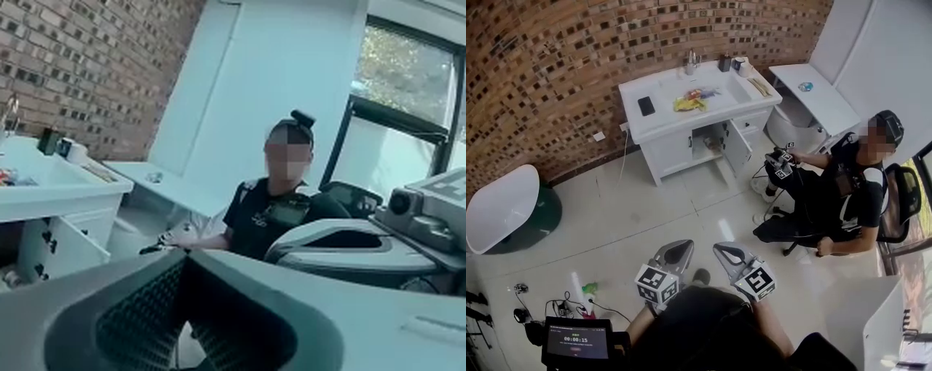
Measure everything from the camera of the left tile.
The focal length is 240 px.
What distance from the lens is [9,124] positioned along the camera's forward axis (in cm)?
79.5

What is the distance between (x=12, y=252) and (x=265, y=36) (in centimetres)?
228.7

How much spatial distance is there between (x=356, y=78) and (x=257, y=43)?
36.51 inches

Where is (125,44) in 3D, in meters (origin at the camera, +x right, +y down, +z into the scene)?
(-0.656, -0.876, 1.261)

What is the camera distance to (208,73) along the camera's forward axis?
1.928 m

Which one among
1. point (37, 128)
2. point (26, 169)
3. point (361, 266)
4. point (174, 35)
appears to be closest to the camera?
point (361, 266)

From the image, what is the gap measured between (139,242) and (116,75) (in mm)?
1083

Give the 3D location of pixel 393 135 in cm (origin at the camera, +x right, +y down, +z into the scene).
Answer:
(139.0, -37.5, 195.9)

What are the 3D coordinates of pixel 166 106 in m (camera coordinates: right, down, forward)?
(-0.582, -0.700, 2.026)

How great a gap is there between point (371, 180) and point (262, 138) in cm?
101.6

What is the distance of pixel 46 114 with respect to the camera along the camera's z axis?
0.980 m

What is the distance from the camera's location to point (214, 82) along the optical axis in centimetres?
191.9

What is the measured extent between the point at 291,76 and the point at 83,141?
1583mm

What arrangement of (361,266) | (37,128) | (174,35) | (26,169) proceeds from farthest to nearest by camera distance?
(174,35) > (37,128) > (26,169) > (361,266)

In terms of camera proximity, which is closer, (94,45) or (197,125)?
(94,45)

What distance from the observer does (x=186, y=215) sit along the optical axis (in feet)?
5.213

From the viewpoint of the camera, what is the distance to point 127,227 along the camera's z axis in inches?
58.75

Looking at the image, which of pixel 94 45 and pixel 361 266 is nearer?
pixel 361 266

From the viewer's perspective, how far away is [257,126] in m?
1.872

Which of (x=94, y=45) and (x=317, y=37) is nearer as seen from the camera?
(x=94, y=45)

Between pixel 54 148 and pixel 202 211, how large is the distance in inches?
33.84

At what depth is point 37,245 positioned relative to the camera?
2.813 ft

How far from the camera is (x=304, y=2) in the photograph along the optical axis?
5.615 feet
